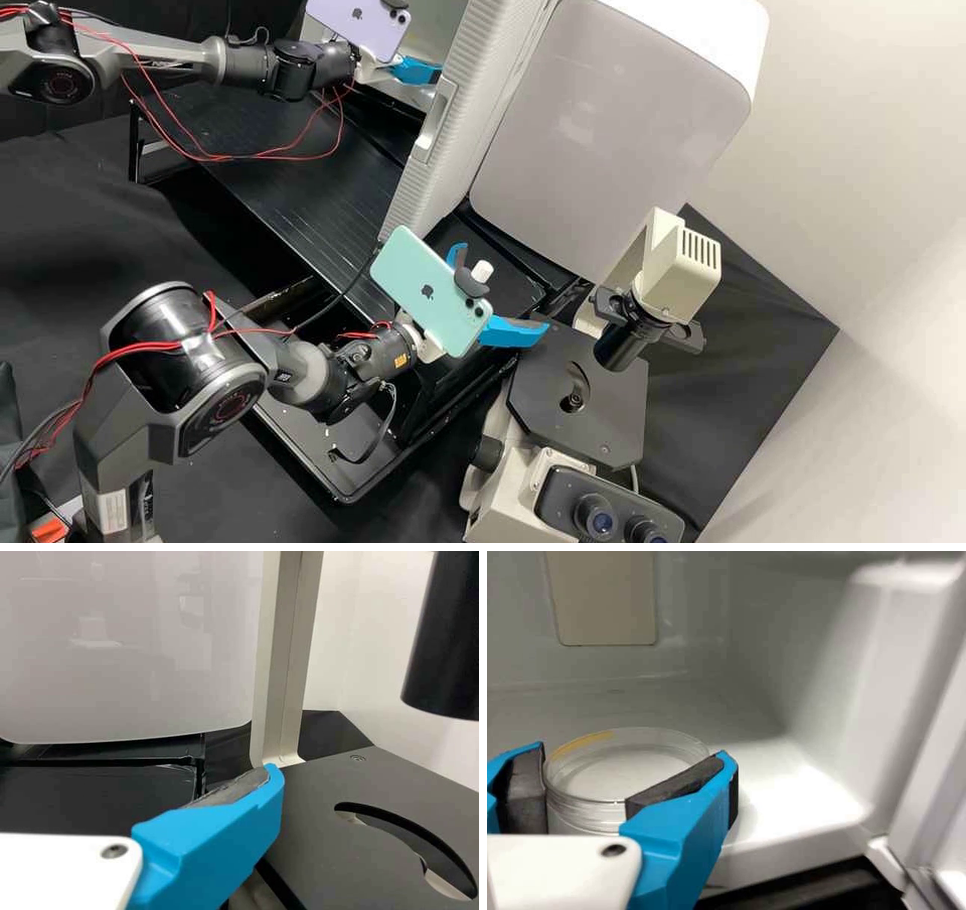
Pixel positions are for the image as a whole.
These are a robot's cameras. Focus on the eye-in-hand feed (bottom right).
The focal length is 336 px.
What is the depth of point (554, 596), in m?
0.35
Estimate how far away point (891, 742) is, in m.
0.21
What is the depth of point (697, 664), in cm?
43.8
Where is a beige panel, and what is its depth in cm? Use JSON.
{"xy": [604, 597], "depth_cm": 37.5}
